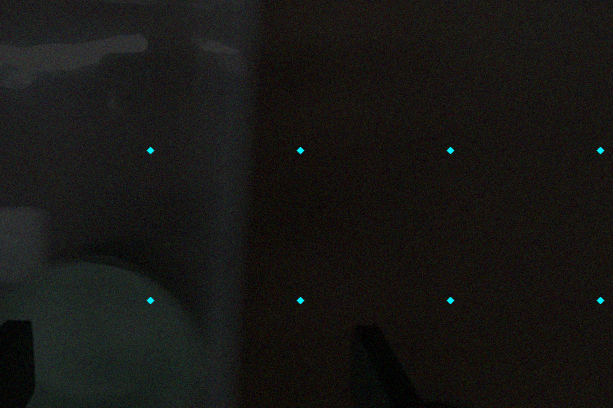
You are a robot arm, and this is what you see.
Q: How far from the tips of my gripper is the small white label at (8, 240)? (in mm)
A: 198
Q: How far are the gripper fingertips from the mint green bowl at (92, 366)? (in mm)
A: 200
